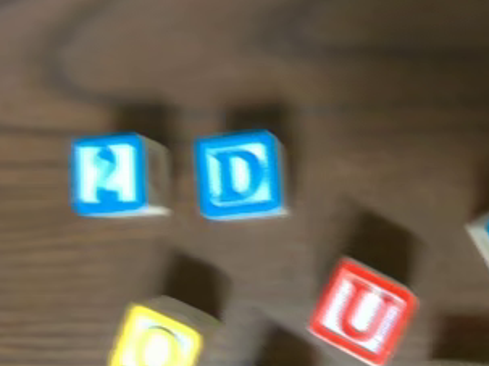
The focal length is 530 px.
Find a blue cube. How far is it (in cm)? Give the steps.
Pixel: (118, 160)
Edges: (120, 134), (120, 216)
Apparent size = 216 - 134 = 82 px
Actual size ≈ 3.2 cm
Distance from the camera = focal length · actual size / apparent size = 530 · 3.2 / 82 = 20.7 cm
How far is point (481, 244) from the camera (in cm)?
20.3
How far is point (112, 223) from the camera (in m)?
0.237
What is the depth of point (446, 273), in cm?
21.4
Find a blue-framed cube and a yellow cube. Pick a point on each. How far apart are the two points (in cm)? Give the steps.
Blue-framed cube: at (239, 158), depth ≈ 19.7 cm
Yellow cube: at (165, 328), depth ≈ 20.1 cm
Gap across the image ≈ 7.0 cm
Depth gap = 20.1 - 19.7 = 0.4 cm
Distance = √(gap across the image² + depth gap²) = √(7.0² + 0.4²) = 7.0 cm
